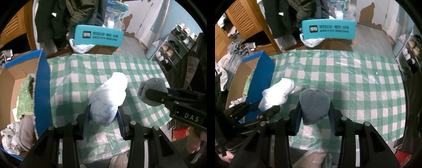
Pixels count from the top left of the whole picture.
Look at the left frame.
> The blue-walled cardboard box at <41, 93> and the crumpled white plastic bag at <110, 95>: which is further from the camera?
The blue-walled cardboard box is further.
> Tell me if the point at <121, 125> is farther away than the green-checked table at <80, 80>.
No
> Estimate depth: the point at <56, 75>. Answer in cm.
The point at <56, 75> sits about 26.0 centimeters away.
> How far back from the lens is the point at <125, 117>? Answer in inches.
Maybe 3.5 inches.
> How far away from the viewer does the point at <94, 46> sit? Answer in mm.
Estimated at 492 millimeters.
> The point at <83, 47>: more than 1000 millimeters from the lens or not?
No
